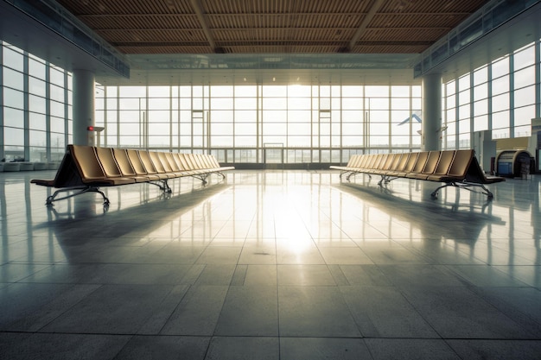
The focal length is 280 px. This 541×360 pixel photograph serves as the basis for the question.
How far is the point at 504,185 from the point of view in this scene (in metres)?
9.02

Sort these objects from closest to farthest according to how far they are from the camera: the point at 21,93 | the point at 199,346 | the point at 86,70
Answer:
the point at 199,346 < the point at 86,70 < the point at 21,93

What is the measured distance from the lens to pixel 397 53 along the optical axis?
15.4 metres

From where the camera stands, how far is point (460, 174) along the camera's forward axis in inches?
222

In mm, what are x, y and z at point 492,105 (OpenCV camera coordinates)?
(14144, -4742, 18047)

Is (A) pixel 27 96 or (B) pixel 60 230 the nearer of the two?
(B) pixel 60 230

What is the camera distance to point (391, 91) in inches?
862

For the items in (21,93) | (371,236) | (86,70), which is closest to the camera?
(371,236)

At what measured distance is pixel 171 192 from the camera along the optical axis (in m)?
6.89

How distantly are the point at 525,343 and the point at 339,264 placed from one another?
1.09 metres

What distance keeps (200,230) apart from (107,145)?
22.8m

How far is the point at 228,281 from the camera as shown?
1822 millimetres

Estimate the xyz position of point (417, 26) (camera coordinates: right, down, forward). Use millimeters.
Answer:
(6443, -6726, 12367)

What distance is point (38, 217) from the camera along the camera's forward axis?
12.8 ft

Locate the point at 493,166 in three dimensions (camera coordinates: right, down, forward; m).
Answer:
(10.67, -0.66, 13.56)

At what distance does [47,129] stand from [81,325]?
23573 mm

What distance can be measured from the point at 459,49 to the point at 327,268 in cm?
1428

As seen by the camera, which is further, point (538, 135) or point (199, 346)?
point (538, 135)

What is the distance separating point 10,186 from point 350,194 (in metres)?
9.63

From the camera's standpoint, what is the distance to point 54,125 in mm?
19984

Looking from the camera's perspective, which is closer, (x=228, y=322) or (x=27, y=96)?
(x=228, y=322)

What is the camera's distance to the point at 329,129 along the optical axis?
22422mm

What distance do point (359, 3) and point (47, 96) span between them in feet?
67.8
